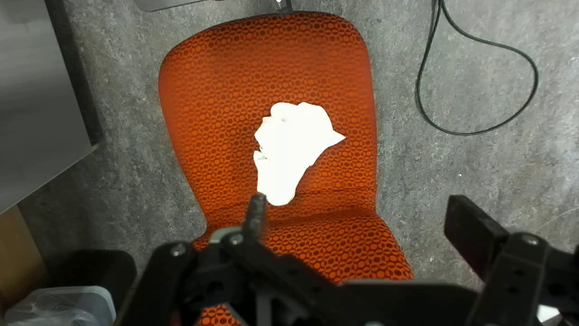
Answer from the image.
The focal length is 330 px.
- distance from camera to the surface at (503, 99) (metres): 1.2
- distance the surface at (462, 187) to the surface at (84, 97) (metres): 1.6
- lens-to-surface at (84, 97) distance (metres): 1.4
- est. distance the surface at (431, 227) to the surface at (69, 62) (metres): 1.7
- sensor-to-surface at (112, 119) distance (metres): 1.4
- camera depth of the surface at (552, 112) (metres): 1.3
